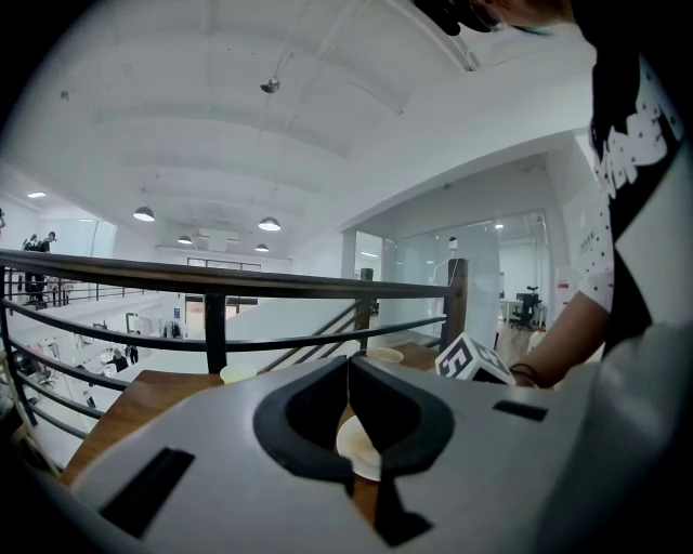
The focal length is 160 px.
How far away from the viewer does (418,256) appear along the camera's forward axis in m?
3.851

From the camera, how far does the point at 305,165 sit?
3208 mm

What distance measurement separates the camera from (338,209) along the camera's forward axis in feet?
10.765

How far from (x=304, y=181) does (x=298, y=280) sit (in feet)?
13.614

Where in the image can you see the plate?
[358, 446]

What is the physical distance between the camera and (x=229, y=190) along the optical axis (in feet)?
12.059

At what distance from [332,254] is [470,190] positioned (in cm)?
318.2

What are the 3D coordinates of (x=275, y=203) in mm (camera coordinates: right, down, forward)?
(-2152, -2254, 4581)

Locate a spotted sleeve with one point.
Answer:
(638, 162)

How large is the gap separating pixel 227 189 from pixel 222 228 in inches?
61.72

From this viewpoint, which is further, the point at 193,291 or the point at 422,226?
the point at 422,226

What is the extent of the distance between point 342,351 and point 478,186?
3.716m

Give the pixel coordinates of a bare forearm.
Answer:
[552, 347]

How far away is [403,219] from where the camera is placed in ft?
13.038

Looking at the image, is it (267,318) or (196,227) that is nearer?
(267,318)

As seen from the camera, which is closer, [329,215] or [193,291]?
[193,291]

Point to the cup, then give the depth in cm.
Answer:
[238,372], 27.5 cm

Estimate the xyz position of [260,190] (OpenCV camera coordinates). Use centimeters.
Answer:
(-233.1, -236.4, 389.7)

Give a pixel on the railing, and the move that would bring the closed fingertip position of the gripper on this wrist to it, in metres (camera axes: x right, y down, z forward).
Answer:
(216, 285), offset (-0.387, -0.029, 0.297)

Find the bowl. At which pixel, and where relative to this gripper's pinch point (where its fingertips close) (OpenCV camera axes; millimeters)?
[382, 354], offset (121, 215, 414)

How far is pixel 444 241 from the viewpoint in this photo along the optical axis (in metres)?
3.274

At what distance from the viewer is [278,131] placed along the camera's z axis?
7.435ft

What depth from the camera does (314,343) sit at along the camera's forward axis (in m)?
0.588
